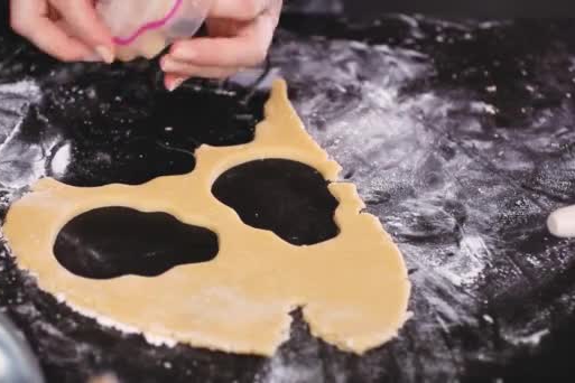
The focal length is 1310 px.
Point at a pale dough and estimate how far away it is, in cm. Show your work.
Position in the image: (242, 265)
Opposite edges: (3, 232), (407, 276)
Size in pixels = √((407 − 3)² + (276 − 232)²) = 406 px
Physical size ≈ 31.0 cm
Depth = focal length × physical size / size in pixels = 1310 × 31.0 / 406 = 100.0 cm
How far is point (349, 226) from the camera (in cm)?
105.3
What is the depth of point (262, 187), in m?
1.103
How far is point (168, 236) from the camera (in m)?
1.043
